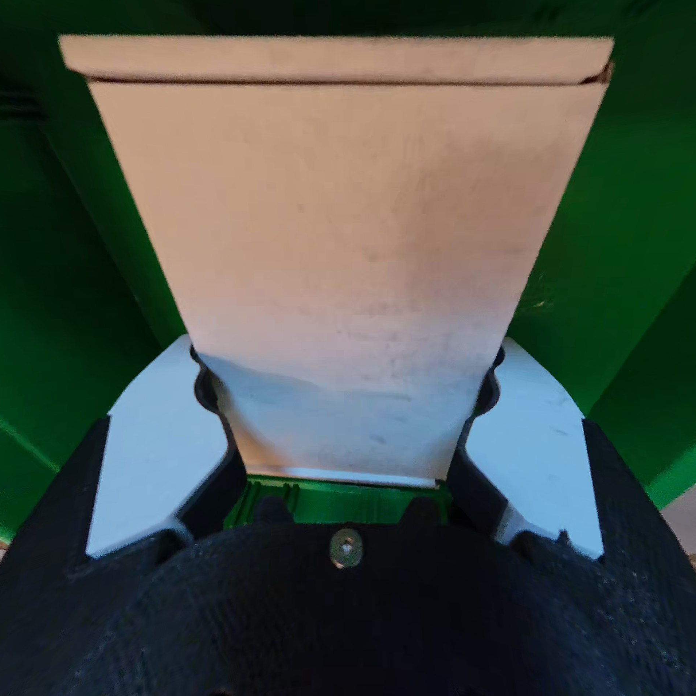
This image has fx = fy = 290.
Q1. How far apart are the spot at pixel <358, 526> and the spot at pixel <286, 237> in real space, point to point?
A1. 0.07 m

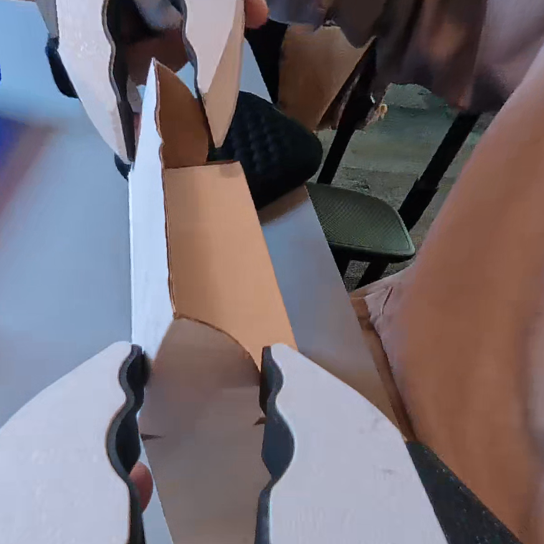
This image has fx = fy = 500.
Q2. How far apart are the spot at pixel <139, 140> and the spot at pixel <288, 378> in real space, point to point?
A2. 0.15 m

